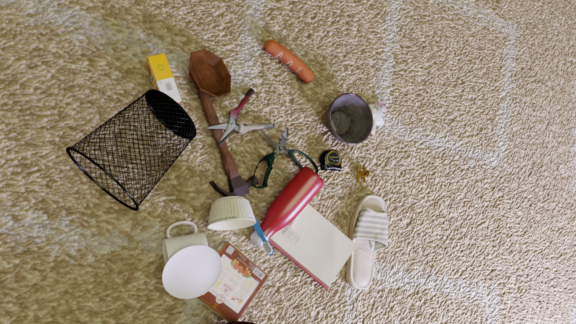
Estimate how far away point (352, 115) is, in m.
1.14
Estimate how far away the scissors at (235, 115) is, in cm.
106.0
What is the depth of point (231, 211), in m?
0.96
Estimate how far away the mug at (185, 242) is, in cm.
95.7
